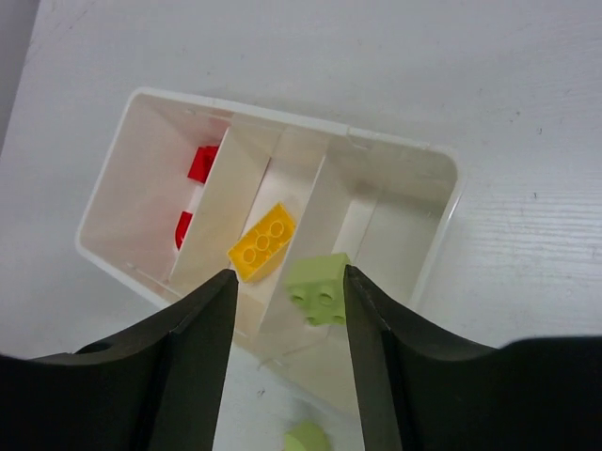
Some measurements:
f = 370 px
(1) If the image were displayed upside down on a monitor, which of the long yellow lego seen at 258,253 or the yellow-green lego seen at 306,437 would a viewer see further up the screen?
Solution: the yellow-green lego
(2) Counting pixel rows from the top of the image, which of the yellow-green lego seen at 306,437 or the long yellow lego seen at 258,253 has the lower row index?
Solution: the long yellow lego
